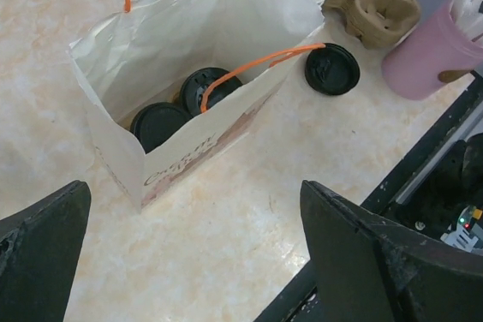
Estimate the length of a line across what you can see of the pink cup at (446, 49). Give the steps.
Physical size ≈ 9.1 cm
Edges: (427, 20), (460, 70)
Size in the image = √((460 - 427)² + (70 - 20)²) = 60 px
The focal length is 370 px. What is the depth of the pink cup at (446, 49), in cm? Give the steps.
Distance from the camera = focal length · physical size / size in the image = 370 · 9.1 / 60 = 56.1 cm
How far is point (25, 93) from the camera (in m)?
0.56
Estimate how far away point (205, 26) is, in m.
0.45
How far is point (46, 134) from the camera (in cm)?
54.2
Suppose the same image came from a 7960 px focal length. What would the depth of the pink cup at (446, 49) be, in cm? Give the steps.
Distance from the camera = focal length · physical size / size in the image = 7960 · 9.1 / 60 = 1207.3 cm
